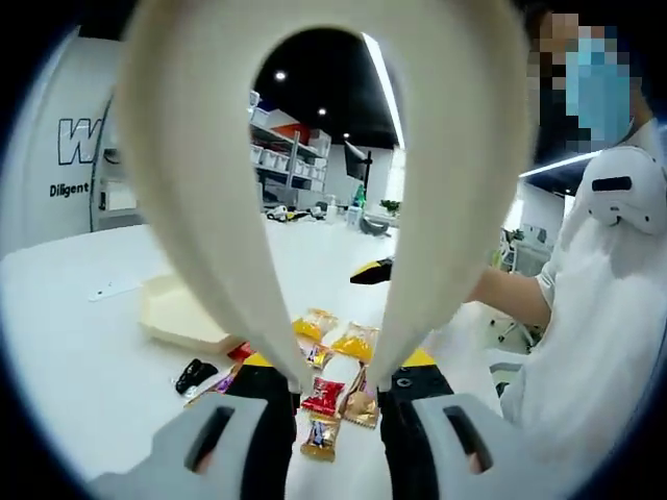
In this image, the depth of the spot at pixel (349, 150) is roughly 2.00m.
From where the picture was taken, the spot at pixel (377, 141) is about 4.87m away.
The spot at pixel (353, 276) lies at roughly 0.30m from the camera.
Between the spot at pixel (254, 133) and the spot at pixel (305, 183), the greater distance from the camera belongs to the spot at pixel (305, 183).
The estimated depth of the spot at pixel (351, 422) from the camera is 0.15m.
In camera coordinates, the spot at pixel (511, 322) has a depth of 1.94m.
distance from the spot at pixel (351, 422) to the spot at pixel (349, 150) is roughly 2.16m
